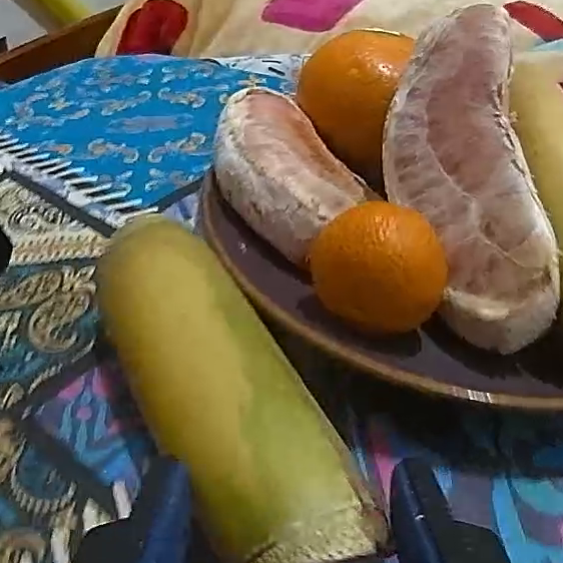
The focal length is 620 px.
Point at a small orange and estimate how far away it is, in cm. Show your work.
Location: (378, 261)
Edges: (319, 233), (441, 298)
Size in the image = √((441 - 319)² + (298 - 233)²) = 138 px
True size ≈ 3.7 cm
Depth = focal length · true size / size in the image = 620 · 3.7 / 138 = 16.6 cm
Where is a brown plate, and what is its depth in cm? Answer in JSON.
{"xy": [544, 388], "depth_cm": 15.3}
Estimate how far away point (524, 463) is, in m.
0.154
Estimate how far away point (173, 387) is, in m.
0.133
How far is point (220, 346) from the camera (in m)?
0.136
